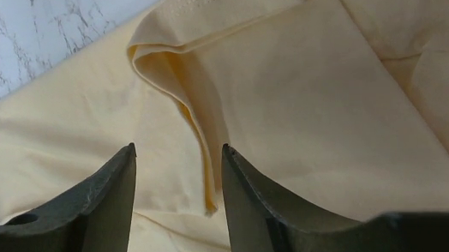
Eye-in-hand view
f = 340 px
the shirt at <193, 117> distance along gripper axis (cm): 3.9
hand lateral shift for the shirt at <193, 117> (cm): right 0.8
